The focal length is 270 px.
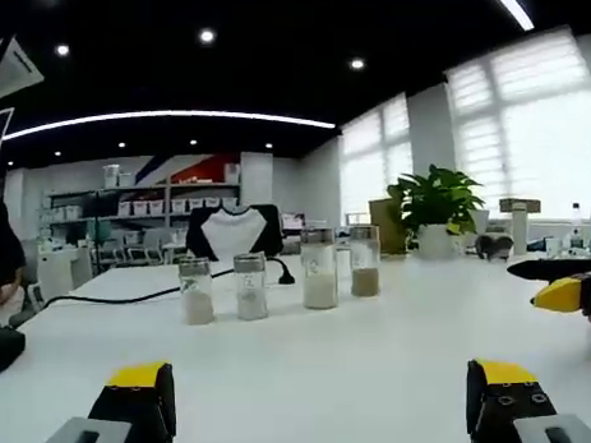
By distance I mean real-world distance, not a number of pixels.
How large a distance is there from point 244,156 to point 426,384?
219.16 inches

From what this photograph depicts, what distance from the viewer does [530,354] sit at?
0.155 meters

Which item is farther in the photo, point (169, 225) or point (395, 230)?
point (169, 225)

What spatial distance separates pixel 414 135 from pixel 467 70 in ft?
3.539

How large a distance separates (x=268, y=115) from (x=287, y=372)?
3.963m

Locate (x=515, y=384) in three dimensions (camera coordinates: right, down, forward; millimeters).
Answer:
(79, 58, 59)

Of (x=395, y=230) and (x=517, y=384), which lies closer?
(x=517, y=384)

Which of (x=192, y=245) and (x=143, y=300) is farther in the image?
(x=192, y=245)

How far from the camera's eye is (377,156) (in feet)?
11.926

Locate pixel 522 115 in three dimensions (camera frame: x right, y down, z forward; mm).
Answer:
(1988, -1038, 1631)

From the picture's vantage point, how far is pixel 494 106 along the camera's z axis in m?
1.901

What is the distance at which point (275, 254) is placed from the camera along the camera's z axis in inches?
48.38

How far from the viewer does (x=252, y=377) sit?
0.647 ft

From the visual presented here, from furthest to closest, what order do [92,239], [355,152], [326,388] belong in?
1. [355,152]
2. [92,239]
3. [326,388]

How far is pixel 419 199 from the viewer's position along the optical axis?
94.0 cm

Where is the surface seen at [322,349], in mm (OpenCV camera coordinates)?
(25, 129, 249)

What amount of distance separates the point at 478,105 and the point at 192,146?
16.312 feet

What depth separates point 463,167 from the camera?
2.316 m

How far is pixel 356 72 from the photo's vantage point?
3.135m

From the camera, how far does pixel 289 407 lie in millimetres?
152

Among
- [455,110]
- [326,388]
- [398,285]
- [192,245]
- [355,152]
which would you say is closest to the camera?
[326,388]

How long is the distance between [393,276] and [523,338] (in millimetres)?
439

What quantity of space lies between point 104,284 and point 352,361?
679 mm
